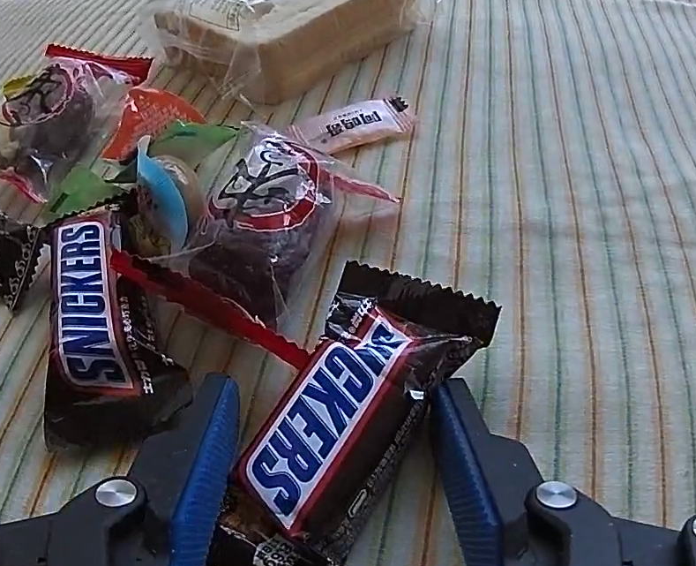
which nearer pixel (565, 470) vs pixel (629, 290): pixel (565, 470)
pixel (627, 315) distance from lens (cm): 13.7
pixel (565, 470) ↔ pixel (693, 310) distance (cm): 6.6
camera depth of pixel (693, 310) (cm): 13.6
